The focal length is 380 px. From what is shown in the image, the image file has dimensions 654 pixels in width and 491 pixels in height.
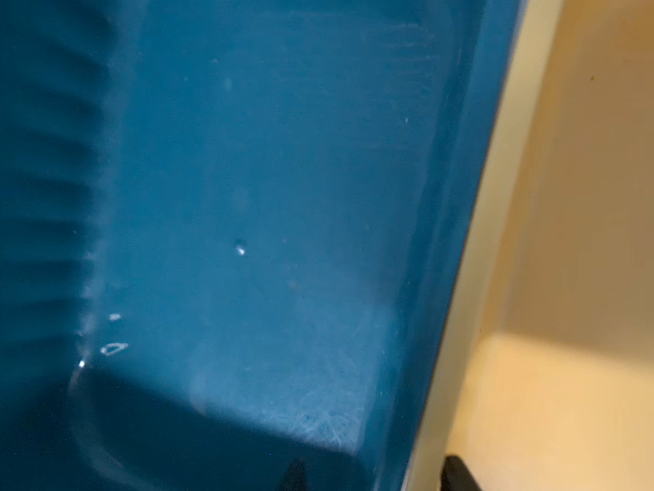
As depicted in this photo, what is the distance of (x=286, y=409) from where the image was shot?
0.504ft

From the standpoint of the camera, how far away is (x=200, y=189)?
0.165m

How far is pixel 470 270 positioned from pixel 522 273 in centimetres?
7.0

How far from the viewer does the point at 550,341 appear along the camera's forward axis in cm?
12.0

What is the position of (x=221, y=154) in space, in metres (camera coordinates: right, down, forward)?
(-0.042, -0.034, 0.161)

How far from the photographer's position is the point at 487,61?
0.068 m

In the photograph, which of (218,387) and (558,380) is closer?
(558,380)

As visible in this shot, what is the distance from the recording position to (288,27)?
5.90 inches

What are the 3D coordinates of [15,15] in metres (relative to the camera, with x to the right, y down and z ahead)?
(-0.109, -0.076, 0.150)

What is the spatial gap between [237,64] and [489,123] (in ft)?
0.397

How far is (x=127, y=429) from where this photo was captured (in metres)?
0.182

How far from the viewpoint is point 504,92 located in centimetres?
6.3

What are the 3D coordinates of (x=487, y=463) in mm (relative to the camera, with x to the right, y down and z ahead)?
(58, 73, 126)

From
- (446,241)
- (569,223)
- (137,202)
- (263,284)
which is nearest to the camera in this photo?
(446,241)

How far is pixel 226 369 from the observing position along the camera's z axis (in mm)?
163

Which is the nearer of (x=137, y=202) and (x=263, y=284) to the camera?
(x=263, y=284)

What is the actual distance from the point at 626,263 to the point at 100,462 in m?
0.232

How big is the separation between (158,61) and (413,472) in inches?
6.81

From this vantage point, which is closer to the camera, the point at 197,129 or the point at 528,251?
the point at 528,251

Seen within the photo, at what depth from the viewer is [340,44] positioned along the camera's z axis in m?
0.143

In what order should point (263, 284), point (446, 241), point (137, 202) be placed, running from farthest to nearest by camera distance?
point (137, 202) > point (263, 284) > point (446, 241)

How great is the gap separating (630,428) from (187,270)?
6.89 inches
